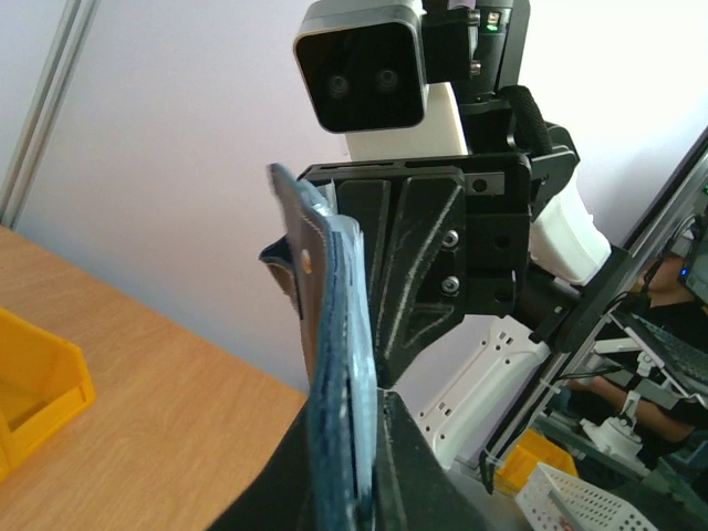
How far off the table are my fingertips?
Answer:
36.4 centimetres
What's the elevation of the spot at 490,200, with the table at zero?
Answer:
42.3 centimetres
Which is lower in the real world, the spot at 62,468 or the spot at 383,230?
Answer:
the spot at 62,468
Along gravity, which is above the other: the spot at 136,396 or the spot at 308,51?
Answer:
the spot at 308,51
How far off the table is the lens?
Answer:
41.5 centimetres
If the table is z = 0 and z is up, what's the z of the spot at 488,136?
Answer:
45.9 centimetres
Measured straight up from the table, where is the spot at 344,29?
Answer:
44.5 centimetres
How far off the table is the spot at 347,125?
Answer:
42.0 centimetres
